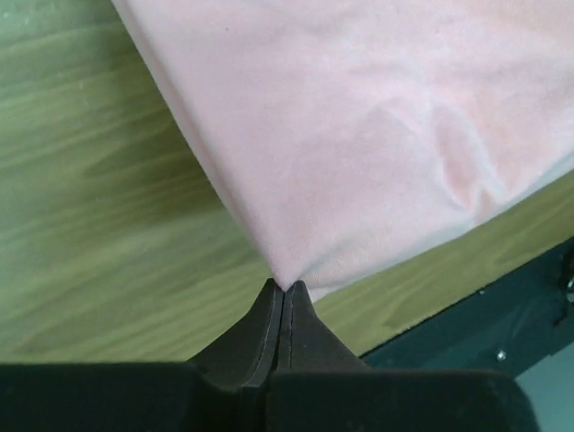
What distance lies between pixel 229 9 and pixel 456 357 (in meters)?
0.310

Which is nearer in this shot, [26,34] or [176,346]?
[26,34]

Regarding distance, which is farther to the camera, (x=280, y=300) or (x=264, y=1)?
(x=264, y=1)

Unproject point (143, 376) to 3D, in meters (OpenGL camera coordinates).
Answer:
(-0.011, -0.013, -0.034)

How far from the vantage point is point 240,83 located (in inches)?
7.00

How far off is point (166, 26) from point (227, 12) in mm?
26

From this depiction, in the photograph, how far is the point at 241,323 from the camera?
4.01 inches

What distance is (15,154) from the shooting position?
17.9 cm

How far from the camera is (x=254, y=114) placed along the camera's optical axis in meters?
0.176

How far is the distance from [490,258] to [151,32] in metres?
0.283

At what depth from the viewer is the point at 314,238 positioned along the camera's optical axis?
14.7cm

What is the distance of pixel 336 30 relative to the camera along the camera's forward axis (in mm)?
194

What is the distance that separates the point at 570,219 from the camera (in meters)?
0.354

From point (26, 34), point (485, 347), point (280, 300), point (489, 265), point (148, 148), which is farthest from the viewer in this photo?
point (485, 347)

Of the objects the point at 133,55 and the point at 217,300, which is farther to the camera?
the point at 217,300

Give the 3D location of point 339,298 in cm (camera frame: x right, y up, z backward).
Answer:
(3.4, -5.4, -27.5)

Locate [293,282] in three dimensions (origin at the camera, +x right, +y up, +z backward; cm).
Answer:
(0.2, -2.2, -14.0)

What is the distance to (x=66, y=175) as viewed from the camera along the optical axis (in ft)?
0.619

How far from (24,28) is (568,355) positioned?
20.32 inches

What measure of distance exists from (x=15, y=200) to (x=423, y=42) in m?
0.197

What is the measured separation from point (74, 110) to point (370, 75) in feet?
0.427

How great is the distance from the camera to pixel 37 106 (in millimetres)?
177

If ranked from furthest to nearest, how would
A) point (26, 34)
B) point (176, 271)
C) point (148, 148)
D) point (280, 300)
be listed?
point (176, 271)
point (148, 148)
point (26, 34)
point (280, 300)
